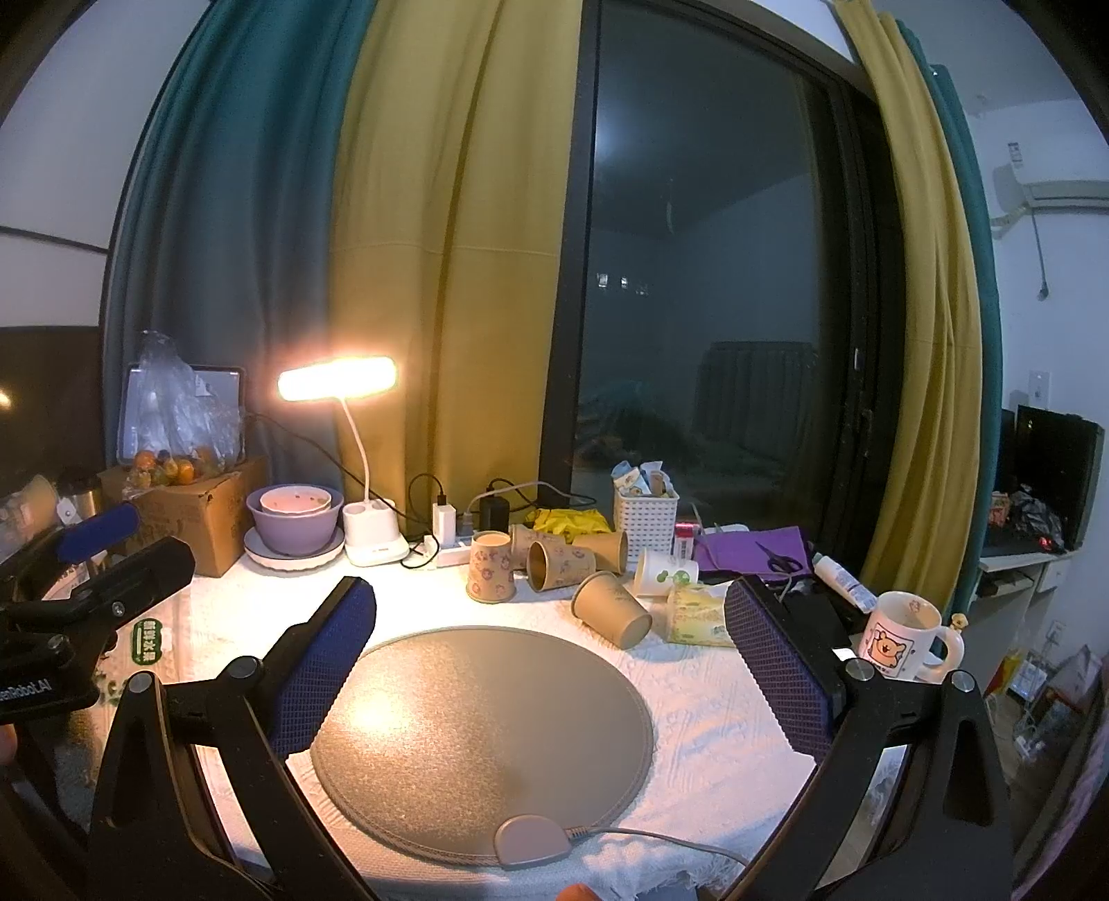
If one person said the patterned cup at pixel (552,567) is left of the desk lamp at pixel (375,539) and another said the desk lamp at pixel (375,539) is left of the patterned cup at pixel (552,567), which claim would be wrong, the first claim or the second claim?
the first claim
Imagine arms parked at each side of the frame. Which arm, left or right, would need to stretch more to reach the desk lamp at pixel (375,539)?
right
